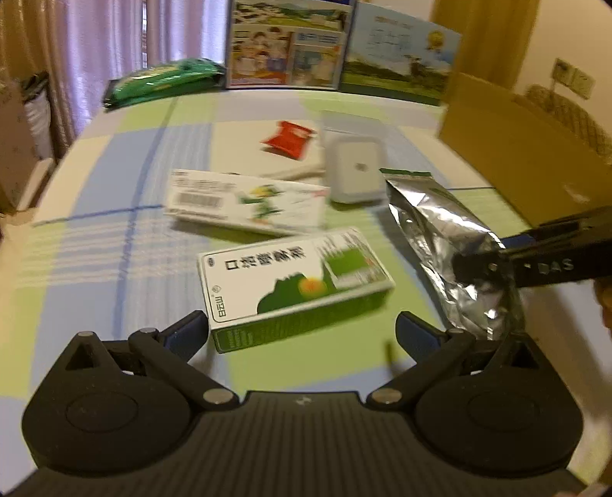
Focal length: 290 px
Input: The crinkled silver foil pouch at (448, 244) and the red snack sachet at (288, 138): how much farther off is the second one?
Output: 11.6 cm
Input: I want to know how far the brown cardboard box at (525, 152) is from the white plastic rounded container at (353, 169).
Output: 25.5 cm
Input: How far is the crinkled silver foil pouch at (448, 244) away from the barcode at (199, 200)?
Output: 19.0 cm
Input: How much farther than the barcode at (199, 200) is the brown cardboard box at (525, 152) from the camera?
Output: 7.8 cm
Input: Tell me the distance from the viewpoint to point (322, 304).
Output: 15.9 cm
Input: Tell me how far it is between the red snack sachet at (288, 138) and point (198, 109).
Output: 18.0 cm
Input: Which is nearer to the camera, would you say: point (356, 100) or the white plastic rounded container at (353, 169)?
Output: the white plastic rounded container at (353, 169)
Input: Let me know the depth of point (450, 224).
Output: 19.9 cm
